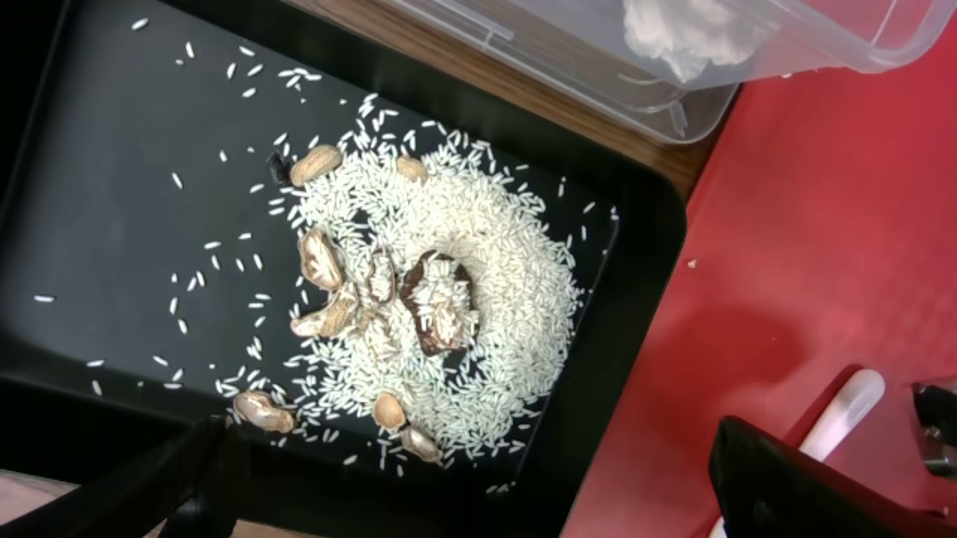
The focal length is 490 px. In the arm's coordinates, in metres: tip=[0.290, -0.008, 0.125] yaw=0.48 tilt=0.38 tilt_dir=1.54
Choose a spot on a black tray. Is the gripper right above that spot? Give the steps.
Black tray: at (90, 178)
Spot straight below the gripper: (427, 322)
Offset right in the picture ≈ -0.131 m
Offset up in the picture ≈ 0.056 m
Picture right, in the arm's axes = (cos(yaw), sin(yaw)) = (cos(0.48), sin(0.48)) = (0.887, 0.462)
Picture up, in the arm's axes = (-sin(yaw), cos(yaw)) = (-0.462, 0.887)
Move = offset right * picture right + offset up * picture up = -0.131 * (0.887, 0.462) + 0.056 * (-0.462, 0.887) = (-0.142, -0.011) m
New position = tip + move = (0.290, -0.008) + (-0.142, -0.011) = (0.148, -0.019) m
Distance to move = sqrt((-0.142)^2 + (-0.011)^2) = 0.142 m
Lined up (within 0.02 m)? 0.142 >= 0.02, so no
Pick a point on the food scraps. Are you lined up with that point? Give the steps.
Food scraps: at (426, 299)
Spot straight below the gripper: (427, 322)
Offset right in the picture ≈ 0.000 m
Offset up in the picture ≈ 0.009 m
Picture right, in the arm's axes = (cos(yaw), sin(yaw)) = (cos(0.48), sin(0.48)) = (0.887, 0.462)
Picture up, in the arm's axes = (-sin(yaw), cos(yaw)) = (-0.462, 0.887)
Move = offset right * picture right + offset up * picture up = 0.000 * (0.887, 0.462) + 0.009 * (-0.462, 0.887) = (-0.004, 0.008) m
New position = tip + move = (0.290, -0.008) + (-0.004, 0.008) = (0.286, 0.000) m
Distance to move = sqrt((-0.004)^2 + 0.008^2) = 0.009 m
Lined up (within 0.02 m)? 0.009 < 0.02, so yes
